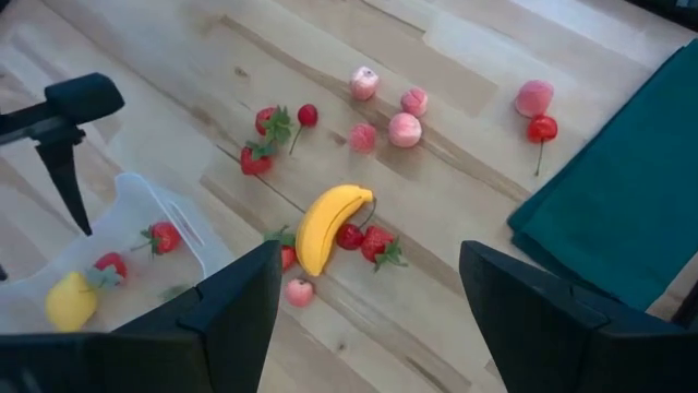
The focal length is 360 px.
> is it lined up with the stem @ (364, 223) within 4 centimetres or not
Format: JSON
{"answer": false}
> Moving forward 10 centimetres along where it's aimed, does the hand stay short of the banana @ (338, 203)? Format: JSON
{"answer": true}
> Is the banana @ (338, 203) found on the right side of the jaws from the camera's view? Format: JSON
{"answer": false}
